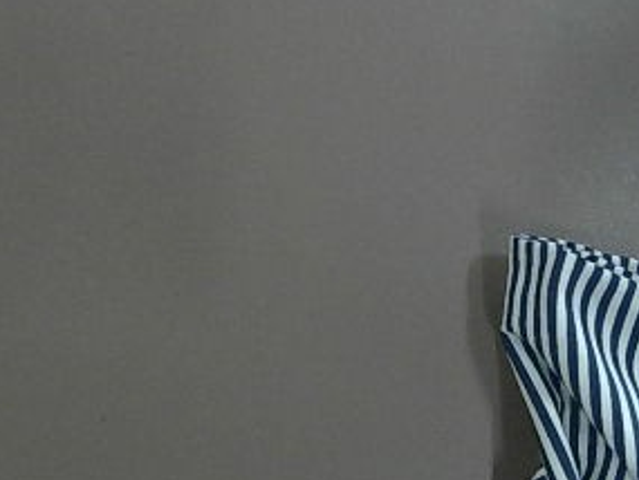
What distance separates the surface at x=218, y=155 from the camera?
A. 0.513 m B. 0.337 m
B. 0.337 m
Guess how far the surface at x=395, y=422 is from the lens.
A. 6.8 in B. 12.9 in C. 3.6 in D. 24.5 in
B. 12.9 in
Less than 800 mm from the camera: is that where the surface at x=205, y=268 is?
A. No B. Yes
B. Yes
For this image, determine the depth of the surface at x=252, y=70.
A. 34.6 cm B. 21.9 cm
A. 34.6 cm
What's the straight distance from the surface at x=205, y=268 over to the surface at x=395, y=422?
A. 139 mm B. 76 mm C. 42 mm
B. 76 mm
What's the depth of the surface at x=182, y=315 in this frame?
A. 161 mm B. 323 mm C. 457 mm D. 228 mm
B. 323 mm
